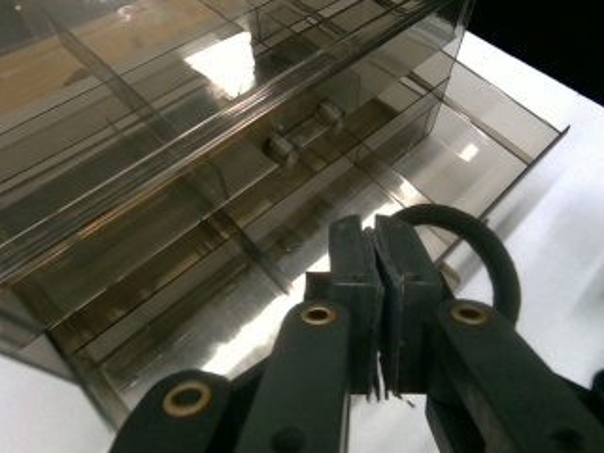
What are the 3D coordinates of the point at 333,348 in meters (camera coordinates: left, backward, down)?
(-0.005, -0.064, 0.019)

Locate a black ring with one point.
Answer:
(478, 246)

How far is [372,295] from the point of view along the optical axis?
0.08 metres

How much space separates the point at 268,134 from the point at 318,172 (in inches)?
1.94

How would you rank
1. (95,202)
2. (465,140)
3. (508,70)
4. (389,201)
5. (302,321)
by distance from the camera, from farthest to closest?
(508,70), (465,140), (389,201), (95,202), (302,321)

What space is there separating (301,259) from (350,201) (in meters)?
0.05

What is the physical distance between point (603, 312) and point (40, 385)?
0.912ft

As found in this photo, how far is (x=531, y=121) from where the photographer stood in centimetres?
19.6

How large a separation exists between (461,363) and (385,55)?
0.471ft

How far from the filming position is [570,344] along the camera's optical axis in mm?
197

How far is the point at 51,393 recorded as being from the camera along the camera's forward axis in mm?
190

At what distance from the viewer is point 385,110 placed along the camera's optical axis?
0.20 m

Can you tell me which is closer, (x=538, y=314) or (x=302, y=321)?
(x=302, y=321)

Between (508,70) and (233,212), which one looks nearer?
(233,212)

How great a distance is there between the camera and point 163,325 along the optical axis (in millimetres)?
185

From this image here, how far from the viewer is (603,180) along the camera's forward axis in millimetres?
248

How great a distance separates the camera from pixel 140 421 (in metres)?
0.06

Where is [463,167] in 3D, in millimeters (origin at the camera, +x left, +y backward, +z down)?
(-104, -257, -38)
